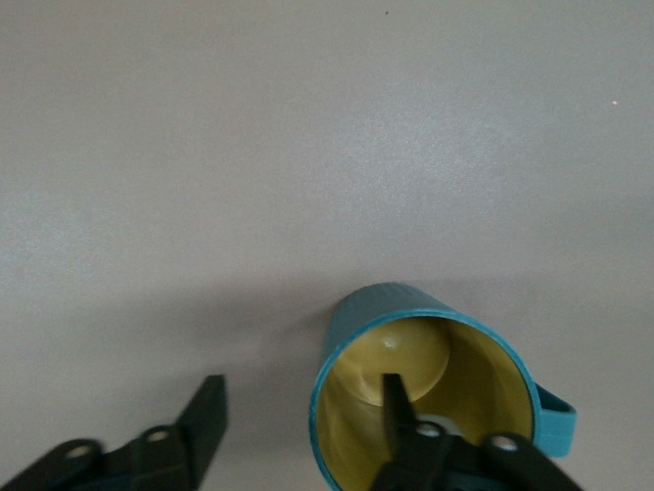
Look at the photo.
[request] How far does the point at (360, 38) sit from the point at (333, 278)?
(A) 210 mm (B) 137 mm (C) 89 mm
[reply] (B) 137 mm
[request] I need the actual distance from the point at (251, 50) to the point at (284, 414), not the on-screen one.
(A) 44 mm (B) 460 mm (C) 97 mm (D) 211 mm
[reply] (D) 211 mm
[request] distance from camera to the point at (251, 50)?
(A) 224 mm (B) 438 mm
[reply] (A) 224 mm
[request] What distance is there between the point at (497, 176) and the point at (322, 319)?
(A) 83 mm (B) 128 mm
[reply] (B) 128 mm
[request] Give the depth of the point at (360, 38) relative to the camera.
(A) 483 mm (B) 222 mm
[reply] (B) 222 mm
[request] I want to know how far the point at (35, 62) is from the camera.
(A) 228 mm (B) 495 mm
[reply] (A) 228 mm
